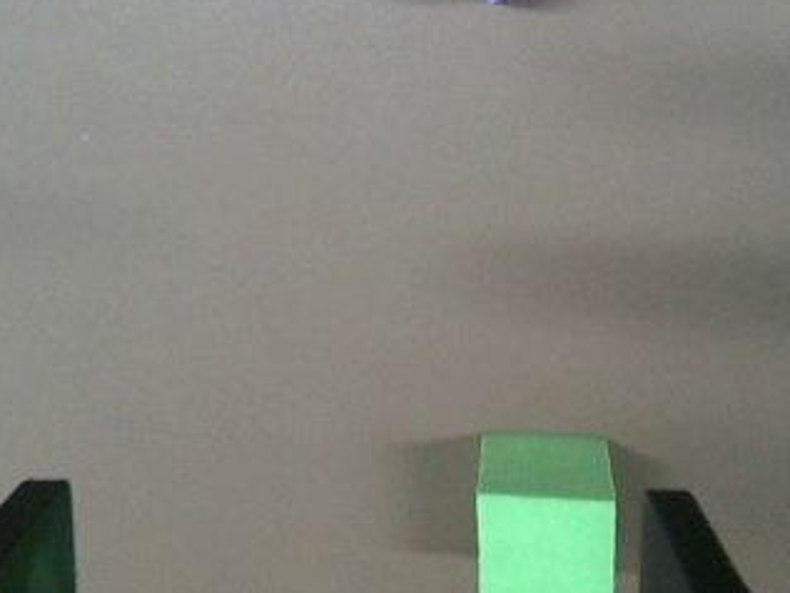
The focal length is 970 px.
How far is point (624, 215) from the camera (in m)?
0.450
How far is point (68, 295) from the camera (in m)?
0.487
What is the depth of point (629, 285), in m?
0.456
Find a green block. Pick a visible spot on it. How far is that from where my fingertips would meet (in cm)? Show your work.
Where the fingertips would meet: at (358, 540), depth ≈ 16.4 cm
Green block: at (544, 529), depth ≈ 42.1 cm
Forward = object depth - fingertip depth = 42.1 - 16.4 = 25.7 cm
Right of the fingertips ≈ 6.5 cm
Down from the fingertips ≈ 9.3 cm
Distance = √(forward² + right² + down²) = √(25.7² + 6.5² + 9.3²) = 28.1 cm
